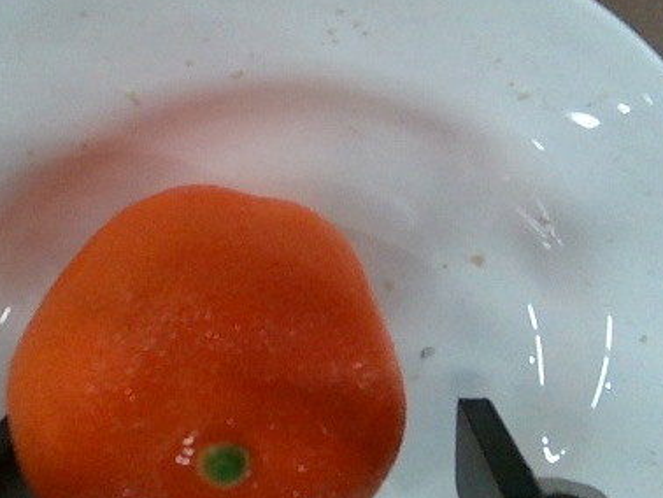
Operator question: how far should I jog the arm left/right and up/down to center on the small round red-orange fruit? Give it in centimetres. Leave out the unit. Positive means right and down.

(-0.4, -3.1)

